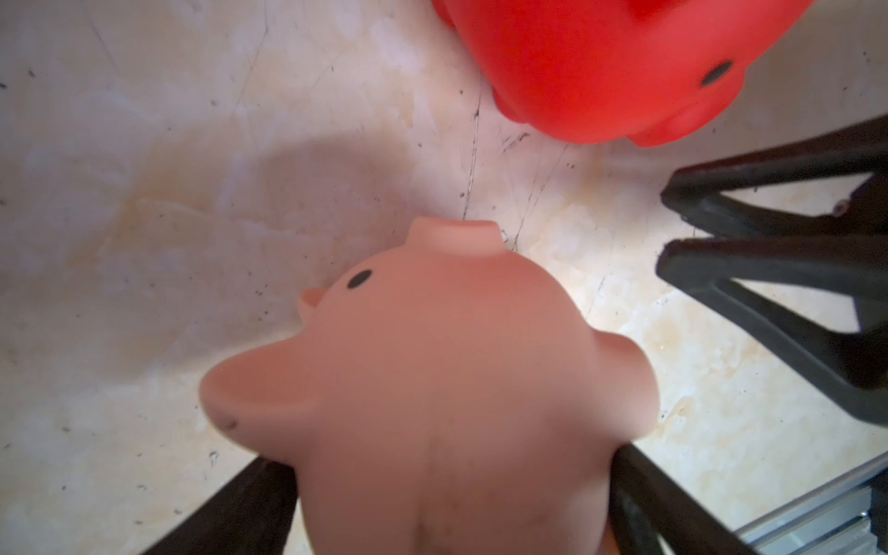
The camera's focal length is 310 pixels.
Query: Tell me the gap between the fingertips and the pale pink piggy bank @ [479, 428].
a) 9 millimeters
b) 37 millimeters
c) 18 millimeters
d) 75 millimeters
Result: b
